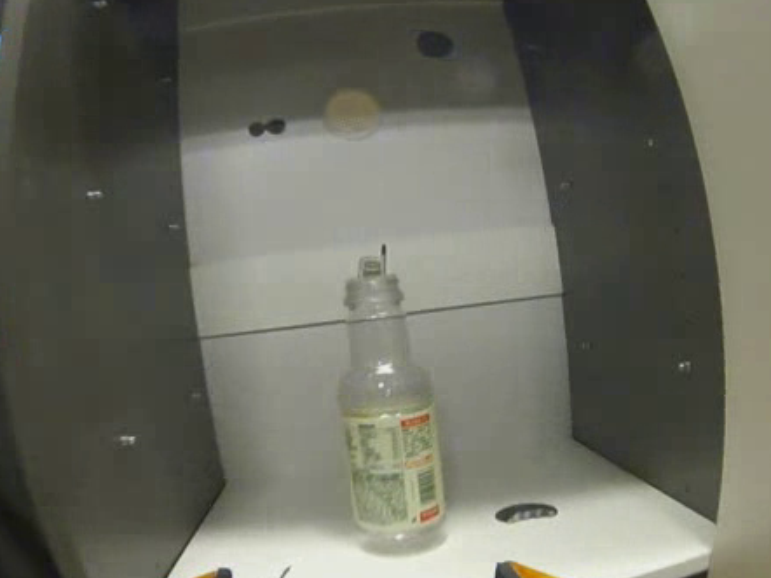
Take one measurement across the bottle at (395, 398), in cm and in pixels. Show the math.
Real size ≈ 5.9 cm
Edge pixels: (339, 405), (432, 395)
Size in pixels = sqrt((432 - 339)^2 + (405 - 395)^2) = 94 px
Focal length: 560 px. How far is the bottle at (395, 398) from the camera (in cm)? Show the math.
Depth = focal length * real size / size in pixels = 560 * 5.9 / 94 = 35.1 cm
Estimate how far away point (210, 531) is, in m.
0.404
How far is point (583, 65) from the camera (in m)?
0.381
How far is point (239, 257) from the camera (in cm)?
51.8
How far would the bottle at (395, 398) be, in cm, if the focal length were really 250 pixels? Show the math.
Depth = focal length * real size / size in pixels = 250 * 5.9 / 94 = 15.7 cm
